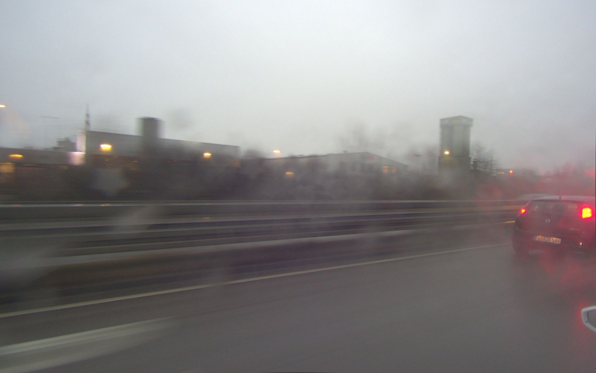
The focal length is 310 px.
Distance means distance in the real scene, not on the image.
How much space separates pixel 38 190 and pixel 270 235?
1575cm

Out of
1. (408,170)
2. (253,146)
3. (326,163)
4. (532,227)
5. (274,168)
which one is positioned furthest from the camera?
(326,163)

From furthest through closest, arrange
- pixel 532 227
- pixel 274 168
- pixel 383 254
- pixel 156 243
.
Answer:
1. pixel 274 168
2. pixel 383 254
3. pixel 532 227
4. pixel 156 243

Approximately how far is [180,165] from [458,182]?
27.5m

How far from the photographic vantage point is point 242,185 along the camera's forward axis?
21.5 m

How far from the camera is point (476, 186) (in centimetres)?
3469

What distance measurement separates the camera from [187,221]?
6.16 meters

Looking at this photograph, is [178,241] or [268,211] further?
[268,211]

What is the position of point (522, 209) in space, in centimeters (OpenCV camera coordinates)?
(441, 39, 606)

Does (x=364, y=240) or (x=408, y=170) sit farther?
(x=408, y=170)

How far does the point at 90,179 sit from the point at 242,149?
11.7m

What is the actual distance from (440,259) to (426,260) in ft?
1.23

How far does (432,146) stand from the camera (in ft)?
103

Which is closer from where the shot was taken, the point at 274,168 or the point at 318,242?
the point at 318,242

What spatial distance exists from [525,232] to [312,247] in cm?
424

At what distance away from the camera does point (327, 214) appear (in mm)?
7512

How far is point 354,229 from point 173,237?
4089 millimetres

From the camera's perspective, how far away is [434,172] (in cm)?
3112

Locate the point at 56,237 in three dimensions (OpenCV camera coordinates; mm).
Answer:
(-3628, 693, 4539)

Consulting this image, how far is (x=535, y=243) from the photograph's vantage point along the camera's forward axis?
5755 mm

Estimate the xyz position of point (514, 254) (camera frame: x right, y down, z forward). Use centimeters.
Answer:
(414, 122, 592)

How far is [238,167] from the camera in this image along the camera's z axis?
21200mm

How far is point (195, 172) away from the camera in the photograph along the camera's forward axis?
20.0 m
